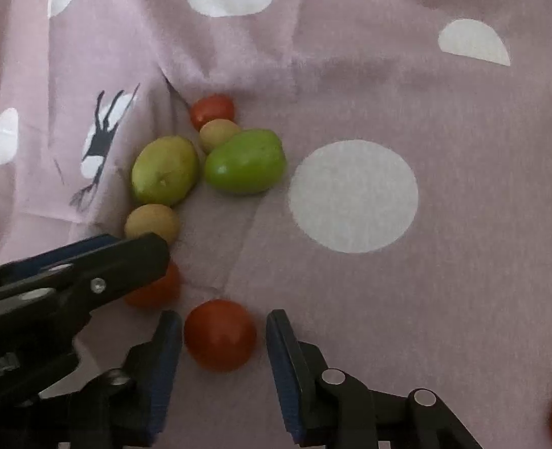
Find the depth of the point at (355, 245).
14.2cm.
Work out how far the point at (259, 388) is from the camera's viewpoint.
11.6cm.
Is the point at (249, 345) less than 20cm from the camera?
Yes.
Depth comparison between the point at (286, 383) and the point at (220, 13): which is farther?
The point at (220, 13).
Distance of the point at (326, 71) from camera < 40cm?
Yes.
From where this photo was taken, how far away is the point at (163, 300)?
13.5cm.
